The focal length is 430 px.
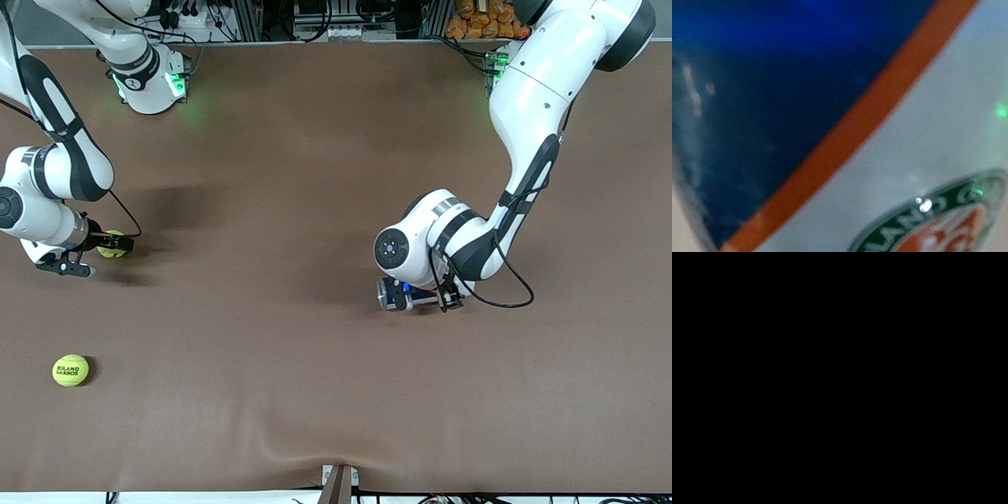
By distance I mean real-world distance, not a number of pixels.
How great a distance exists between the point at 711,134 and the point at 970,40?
0.221ft

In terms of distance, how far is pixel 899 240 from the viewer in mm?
89

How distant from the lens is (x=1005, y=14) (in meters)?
0.110

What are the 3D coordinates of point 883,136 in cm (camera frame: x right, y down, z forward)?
(0.9, 0.2, 8.9)

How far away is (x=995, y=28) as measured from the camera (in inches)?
4.36

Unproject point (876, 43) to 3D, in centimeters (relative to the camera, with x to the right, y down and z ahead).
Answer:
(0.8, -1.8, 9.1)

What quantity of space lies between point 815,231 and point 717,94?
3.4cm

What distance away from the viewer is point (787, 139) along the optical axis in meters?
0.087

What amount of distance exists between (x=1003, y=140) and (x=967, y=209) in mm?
52

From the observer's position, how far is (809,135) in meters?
0.086

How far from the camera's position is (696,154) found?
94mm

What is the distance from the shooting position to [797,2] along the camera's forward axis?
0.276ft

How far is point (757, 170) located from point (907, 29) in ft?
0.148

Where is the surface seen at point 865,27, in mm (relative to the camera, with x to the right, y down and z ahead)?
(6, -21, 90)

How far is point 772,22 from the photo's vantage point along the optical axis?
0.272 feet

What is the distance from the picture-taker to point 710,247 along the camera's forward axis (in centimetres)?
10.8

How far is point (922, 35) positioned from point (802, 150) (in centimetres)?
3.9
